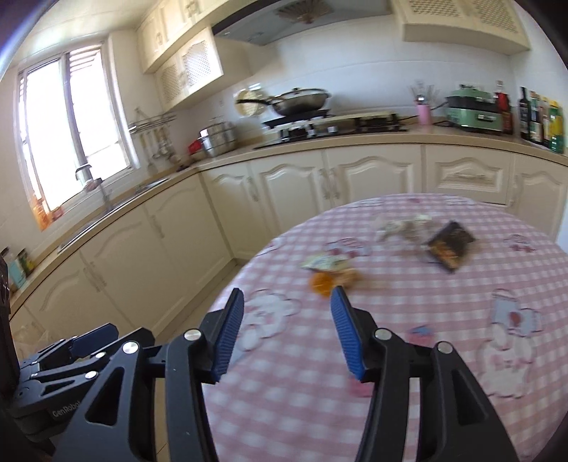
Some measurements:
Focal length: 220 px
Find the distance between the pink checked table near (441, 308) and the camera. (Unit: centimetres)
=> 18.0 cm
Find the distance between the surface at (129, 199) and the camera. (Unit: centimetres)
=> 108.5 cm
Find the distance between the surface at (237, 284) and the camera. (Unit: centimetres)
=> 30.4 cm
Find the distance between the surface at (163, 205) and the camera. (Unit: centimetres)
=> 107.4 cm
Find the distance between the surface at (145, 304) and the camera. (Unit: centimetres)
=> 99.3 cm
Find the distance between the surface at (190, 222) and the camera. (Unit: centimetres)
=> 125.3 cm
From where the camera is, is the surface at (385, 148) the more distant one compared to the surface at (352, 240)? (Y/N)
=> Y
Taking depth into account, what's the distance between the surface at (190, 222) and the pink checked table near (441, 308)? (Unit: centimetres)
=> 132.1 cm
